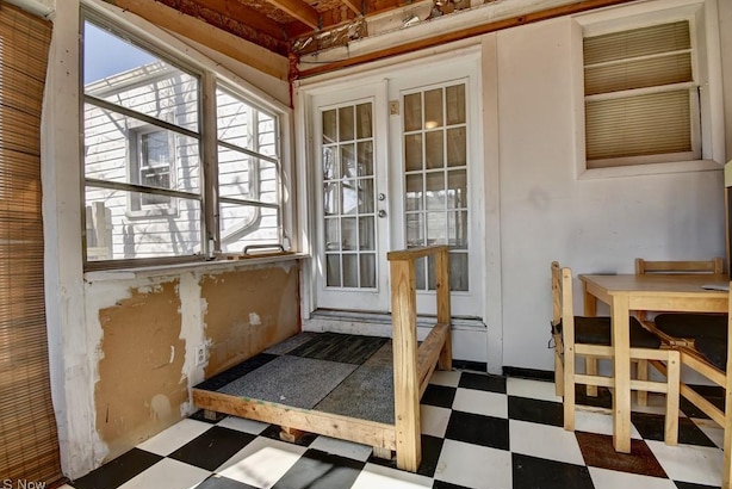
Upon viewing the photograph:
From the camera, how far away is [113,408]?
1.49m

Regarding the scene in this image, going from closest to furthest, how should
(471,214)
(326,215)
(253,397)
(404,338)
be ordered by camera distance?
(404,338) → (253,397) → (471,214) → (326,215)

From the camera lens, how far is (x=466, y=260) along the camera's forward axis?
2482 millimetres

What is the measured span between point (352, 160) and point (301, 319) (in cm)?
146

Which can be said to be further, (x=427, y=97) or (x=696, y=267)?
(x=427, y=97)

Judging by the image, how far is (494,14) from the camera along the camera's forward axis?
7.39ft

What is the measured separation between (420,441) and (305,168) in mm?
2211

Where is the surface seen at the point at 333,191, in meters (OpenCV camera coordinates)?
(-0.29, -0.47, 2.87)

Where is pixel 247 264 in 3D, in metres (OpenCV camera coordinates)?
(-0.80, 0.13, 2.20)

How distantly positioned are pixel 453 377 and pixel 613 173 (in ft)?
5.42

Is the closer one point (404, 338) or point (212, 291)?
point (404, 338)

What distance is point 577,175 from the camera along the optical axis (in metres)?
2.10

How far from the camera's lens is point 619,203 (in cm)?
204

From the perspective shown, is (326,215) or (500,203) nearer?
(500,203)

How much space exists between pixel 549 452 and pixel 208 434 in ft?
5.41

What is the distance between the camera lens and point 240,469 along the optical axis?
1.42 m

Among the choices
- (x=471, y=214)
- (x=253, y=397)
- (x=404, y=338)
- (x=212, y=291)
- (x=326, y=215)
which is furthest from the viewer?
(x=326, y=215)

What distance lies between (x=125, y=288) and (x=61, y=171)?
1.86 feet

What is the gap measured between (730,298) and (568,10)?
1.90 m

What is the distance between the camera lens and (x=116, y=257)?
1594mm

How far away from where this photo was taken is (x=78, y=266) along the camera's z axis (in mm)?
1377

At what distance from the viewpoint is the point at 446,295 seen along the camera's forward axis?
2.33 meters

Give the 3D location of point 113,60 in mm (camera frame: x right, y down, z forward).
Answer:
(-1270, -928, 1627)
